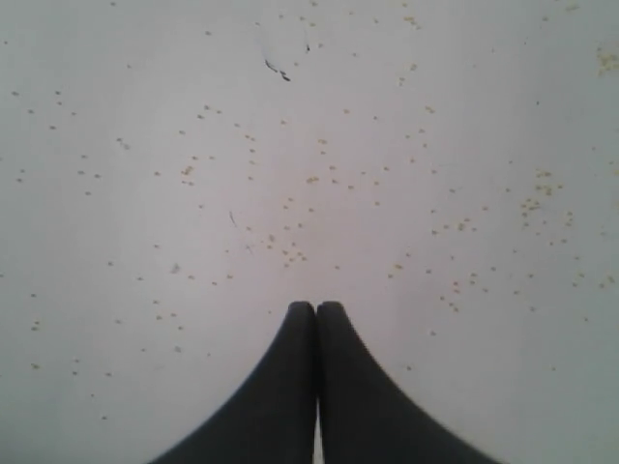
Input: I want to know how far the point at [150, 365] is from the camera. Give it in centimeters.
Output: The distance between the lens and the point at [150, 365] is 22.7 centimeters.
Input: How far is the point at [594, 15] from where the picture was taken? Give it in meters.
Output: From where the picture was taken, the point at [594, 15] is about 0.208 meters away.
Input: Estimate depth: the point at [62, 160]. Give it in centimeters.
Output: The z-distance from the camera to the point at [62, 160] is 22.5 centimeters.
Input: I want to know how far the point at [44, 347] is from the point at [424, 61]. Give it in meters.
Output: As the crow flies, the point at [44, 347] to the point at [424, 61] is 0.222 meters.
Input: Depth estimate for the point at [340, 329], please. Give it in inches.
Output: The distance between the lens and the point at [340, 329] is 3.9 inches.
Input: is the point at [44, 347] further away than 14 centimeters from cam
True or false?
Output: true
